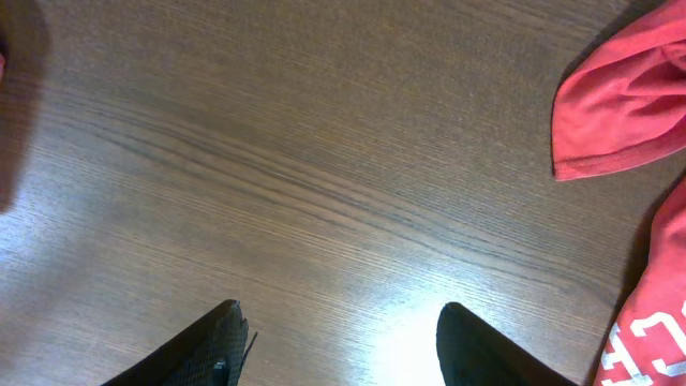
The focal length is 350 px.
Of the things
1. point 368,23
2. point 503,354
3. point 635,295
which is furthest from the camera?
point 635,295

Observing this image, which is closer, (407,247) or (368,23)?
(368,23)

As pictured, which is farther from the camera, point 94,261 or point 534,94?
point 94,261

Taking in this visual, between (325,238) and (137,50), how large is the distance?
0.633 feet

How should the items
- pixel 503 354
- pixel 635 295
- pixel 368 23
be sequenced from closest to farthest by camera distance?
pixel 503 354 < pixel 368 23 < pixel 635 295

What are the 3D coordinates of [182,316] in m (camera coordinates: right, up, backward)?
(-0.132, -0.105, -0.291)

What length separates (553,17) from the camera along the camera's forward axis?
0.785 feet

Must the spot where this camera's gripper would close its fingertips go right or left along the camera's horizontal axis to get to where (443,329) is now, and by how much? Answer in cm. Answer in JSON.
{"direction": "right", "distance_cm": 2.7}

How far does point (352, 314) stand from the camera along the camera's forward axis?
0.29 m

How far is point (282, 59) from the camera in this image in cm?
24.6

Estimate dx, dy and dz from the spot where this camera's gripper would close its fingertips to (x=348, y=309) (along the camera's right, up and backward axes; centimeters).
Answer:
(0.8, -6.2, -19.3)

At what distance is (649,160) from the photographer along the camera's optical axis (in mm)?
252

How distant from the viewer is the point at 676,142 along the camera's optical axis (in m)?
0.25

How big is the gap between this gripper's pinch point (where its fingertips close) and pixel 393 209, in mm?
181

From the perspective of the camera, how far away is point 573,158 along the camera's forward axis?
256mm

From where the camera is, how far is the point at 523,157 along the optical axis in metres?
0.26

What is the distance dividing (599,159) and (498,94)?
3.53 inches

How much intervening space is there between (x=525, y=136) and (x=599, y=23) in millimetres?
89

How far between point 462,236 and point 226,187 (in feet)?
0.61

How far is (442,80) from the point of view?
24.9 cm

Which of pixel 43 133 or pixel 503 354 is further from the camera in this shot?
pixel 43 133

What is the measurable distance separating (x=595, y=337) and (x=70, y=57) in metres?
0.47

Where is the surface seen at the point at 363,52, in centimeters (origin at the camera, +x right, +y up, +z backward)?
(1.7, 9.9, -24.5)

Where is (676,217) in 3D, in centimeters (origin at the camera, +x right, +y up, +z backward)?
(24.8, -1.8, -25.4)

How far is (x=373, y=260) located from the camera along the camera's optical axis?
27.8 cm

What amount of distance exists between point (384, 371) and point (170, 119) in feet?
0.88

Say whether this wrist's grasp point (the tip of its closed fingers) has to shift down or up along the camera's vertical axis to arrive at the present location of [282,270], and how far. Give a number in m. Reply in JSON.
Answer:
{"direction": "down", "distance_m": 0.028}
